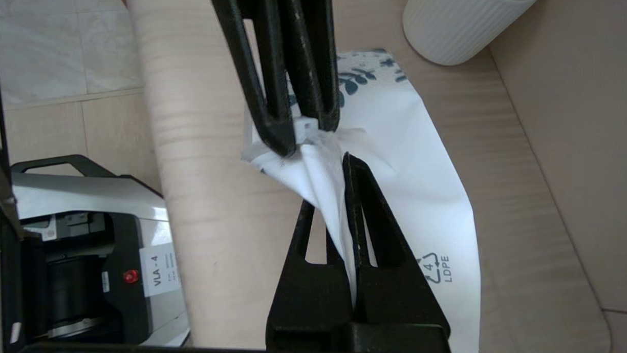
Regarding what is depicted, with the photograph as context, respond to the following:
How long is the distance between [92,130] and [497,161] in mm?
1184

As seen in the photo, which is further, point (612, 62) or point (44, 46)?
point (44, 46)

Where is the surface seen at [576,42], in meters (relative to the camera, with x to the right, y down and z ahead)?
(0.227, -0.115, 0.282)

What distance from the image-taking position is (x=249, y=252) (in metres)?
0.261

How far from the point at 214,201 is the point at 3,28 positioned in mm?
1425

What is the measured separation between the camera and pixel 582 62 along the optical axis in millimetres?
281

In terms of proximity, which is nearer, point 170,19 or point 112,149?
point 170,19

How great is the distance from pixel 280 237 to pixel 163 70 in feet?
0.614

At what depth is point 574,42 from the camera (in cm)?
28.4

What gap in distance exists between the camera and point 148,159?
1069mm

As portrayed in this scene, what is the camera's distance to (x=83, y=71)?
1.127m

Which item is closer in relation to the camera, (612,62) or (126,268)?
(612,62)

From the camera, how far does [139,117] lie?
3.629 ft

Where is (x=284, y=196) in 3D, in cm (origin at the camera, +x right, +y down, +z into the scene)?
(-2.4, 1.6, 27.7)

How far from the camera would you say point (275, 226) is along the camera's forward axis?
0.268 m

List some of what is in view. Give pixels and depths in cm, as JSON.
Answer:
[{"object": "white ribbed mug", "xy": [458, 20], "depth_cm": 29.4}]

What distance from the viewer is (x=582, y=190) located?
0.305 meters

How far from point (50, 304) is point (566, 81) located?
0.980 metres
